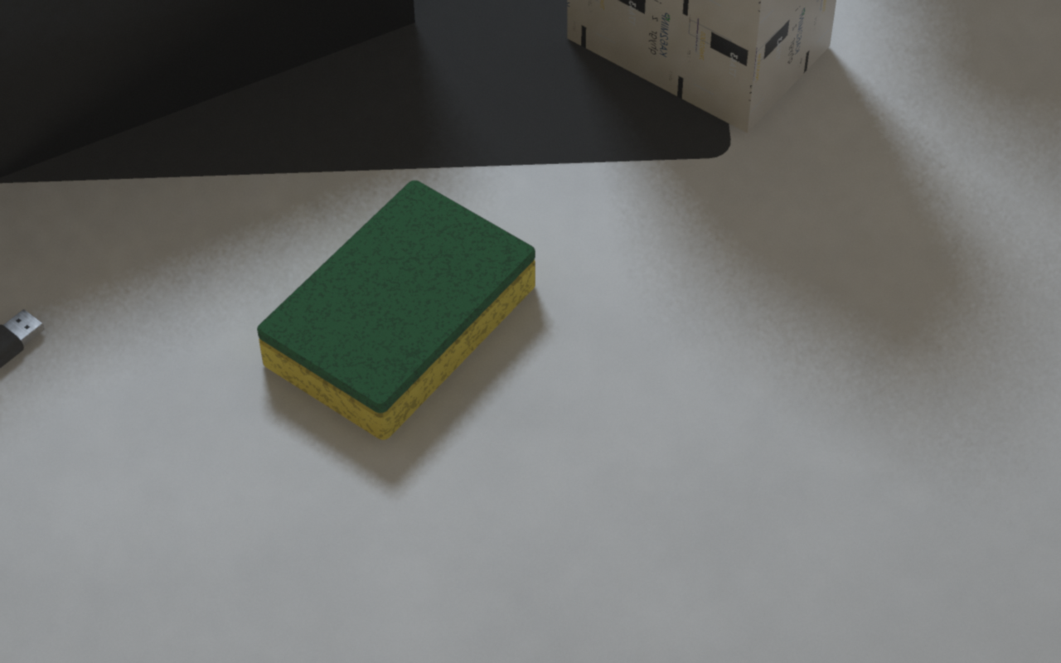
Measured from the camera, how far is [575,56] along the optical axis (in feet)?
3.321

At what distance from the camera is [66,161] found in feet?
3.197

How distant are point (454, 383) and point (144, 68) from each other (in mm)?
205

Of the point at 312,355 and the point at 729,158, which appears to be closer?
the point at 312,355

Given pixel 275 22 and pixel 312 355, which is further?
pixel 275 22

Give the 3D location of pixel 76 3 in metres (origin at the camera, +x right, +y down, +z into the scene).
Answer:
(-0.189, -0.137, 0.919)

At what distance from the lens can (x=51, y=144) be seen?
96.9 cm

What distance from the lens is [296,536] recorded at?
0.853 meters

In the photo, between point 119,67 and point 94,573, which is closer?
point 94,573

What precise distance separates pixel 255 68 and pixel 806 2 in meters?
0.248

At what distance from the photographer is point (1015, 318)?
0.917 meters

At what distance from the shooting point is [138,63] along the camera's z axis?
96.0 cm

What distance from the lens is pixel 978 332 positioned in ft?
2.994

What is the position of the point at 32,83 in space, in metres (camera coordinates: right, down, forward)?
(-0.212, -0.106, 0.938)

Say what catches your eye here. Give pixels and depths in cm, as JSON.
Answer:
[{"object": "plug", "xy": [17, 335], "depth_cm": 90.7}]

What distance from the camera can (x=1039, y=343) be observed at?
35.78 inches

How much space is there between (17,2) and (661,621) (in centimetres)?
36.4

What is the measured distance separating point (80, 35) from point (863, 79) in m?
0.349
